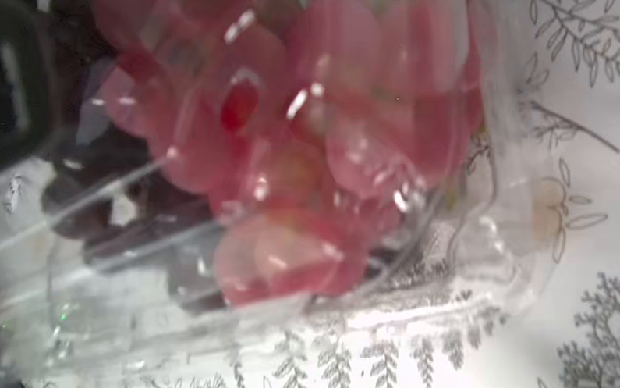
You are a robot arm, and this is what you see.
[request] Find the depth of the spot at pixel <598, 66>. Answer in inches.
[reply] 5.2 inches
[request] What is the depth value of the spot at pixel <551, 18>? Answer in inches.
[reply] 5.6 inches
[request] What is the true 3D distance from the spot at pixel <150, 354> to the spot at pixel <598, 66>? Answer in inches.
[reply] 8.1 inches
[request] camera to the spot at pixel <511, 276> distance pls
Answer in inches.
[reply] 5.6 inches
